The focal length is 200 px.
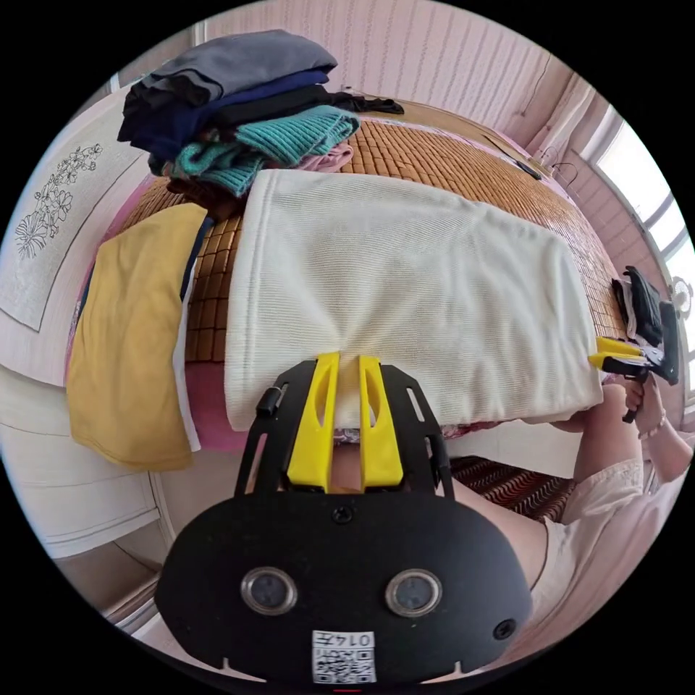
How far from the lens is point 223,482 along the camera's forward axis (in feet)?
1.766

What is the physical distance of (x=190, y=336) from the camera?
188 millimetres

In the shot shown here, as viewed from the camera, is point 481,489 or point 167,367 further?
point 481,489

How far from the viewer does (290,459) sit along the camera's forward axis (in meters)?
0.066

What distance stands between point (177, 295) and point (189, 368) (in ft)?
0.270

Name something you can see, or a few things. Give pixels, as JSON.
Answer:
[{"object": "yellow garment", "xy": [130, 333]}]

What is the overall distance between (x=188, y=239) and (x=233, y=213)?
0.405 feet

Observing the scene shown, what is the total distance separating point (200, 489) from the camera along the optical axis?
0.523 m

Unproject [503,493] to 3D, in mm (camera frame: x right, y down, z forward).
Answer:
(324, 291, 294)

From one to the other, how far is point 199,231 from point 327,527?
26.5cm

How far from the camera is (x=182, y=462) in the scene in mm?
137

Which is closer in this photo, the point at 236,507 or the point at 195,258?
the point at 236,507

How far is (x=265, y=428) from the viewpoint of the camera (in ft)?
0.244

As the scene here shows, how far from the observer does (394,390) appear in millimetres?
95

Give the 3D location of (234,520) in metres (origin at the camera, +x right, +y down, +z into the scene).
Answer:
(-0.033, 0.047, 0.041)

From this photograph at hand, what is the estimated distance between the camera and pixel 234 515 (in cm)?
4.2

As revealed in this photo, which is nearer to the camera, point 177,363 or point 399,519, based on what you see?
point 399,519

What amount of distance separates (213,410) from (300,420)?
0.525ft
